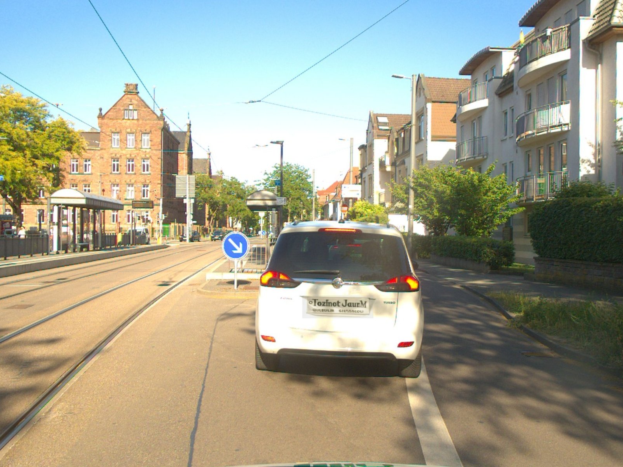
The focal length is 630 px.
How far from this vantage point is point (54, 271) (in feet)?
76.1

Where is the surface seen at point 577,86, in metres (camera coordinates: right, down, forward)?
(10.67, -5.62, 25.22)

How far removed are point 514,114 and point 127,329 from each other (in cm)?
2631

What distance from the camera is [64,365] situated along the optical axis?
7.20 m

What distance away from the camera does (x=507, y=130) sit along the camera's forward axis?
111 feet

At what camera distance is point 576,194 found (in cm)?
1908

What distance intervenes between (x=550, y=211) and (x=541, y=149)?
1200 centimetres

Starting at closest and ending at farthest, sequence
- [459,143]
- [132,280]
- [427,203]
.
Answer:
1. [132,280]
2. [427,203]
3. [459,143]

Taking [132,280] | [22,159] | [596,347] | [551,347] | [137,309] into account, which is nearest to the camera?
[596,347]

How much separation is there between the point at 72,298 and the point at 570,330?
1040 centimetres

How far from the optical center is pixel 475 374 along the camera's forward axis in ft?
23.5

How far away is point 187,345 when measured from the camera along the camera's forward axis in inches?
333

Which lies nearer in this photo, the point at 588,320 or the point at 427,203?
the point at 588,320

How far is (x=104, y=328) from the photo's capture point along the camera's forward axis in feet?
32.1

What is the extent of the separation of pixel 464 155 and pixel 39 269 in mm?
24400

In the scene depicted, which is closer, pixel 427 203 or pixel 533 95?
pixel 533 95

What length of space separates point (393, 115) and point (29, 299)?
59067mm

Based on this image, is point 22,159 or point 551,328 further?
point 22,159

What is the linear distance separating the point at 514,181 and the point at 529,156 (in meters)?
1.64

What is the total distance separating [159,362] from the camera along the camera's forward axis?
7.37 meters

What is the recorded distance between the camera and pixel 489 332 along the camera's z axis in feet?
33.7

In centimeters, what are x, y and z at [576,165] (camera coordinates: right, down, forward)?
(1066, -262, 2525)

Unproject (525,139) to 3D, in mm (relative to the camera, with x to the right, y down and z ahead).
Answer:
(9685, -4074, 28471)
